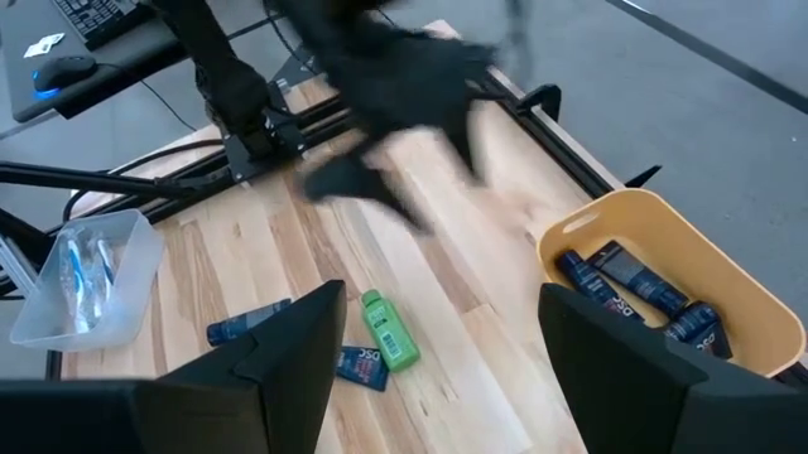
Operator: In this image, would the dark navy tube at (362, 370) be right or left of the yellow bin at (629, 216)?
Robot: left
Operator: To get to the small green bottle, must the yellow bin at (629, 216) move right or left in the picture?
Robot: left
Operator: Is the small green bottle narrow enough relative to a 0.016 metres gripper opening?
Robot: no
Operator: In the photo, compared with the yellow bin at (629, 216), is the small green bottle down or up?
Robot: down
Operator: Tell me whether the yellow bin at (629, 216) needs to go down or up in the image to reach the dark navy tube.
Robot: down
